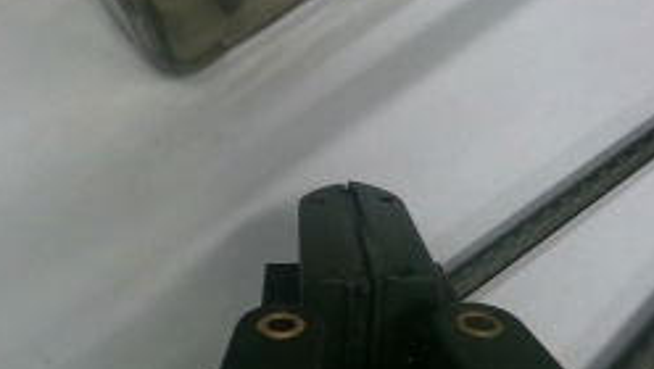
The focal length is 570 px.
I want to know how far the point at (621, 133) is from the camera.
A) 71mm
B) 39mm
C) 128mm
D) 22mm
C

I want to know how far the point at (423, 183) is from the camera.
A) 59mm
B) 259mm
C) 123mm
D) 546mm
C

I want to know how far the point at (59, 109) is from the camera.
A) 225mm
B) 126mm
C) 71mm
B

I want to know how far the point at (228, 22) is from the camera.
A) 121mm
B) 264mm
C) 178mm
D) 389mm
A

